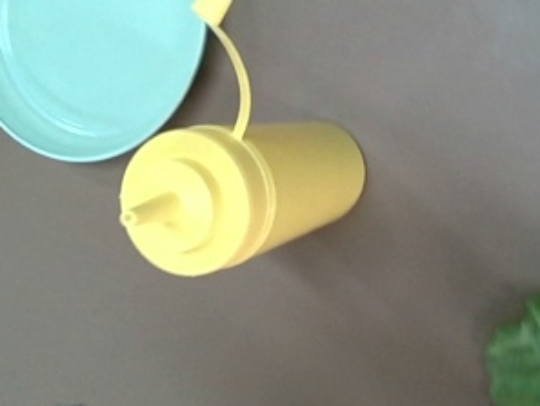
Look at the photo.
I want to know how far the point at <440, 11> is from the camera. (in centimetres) Roughly 40.2 centimetres.
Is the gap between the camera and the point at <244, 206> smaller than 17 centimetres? No
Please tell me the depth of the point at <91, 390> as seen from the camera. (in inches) Roughly 21.3 inches.
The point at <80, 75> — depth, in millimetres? 502 millimetres, roughly.
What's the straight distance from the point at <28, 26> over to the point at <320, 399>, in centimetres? Best guess: 32.9 centimetres.
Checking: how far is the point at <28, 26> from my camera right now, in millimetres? 513 millimetres.
